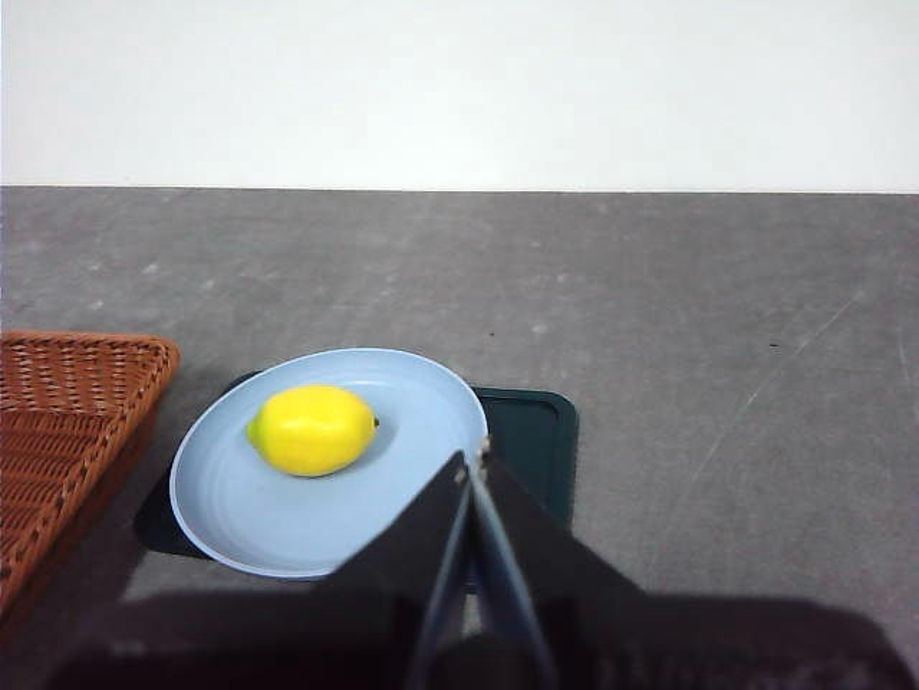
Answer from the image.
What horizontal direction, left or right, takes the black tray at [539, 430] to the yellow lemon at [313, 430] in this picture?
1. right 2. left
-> 2.
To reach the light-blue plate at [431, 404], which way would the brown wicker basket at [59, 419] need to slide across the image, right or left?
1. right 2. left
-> 1.
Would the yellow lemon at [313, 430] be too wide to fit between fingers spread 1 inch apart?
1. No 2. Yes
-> 2.
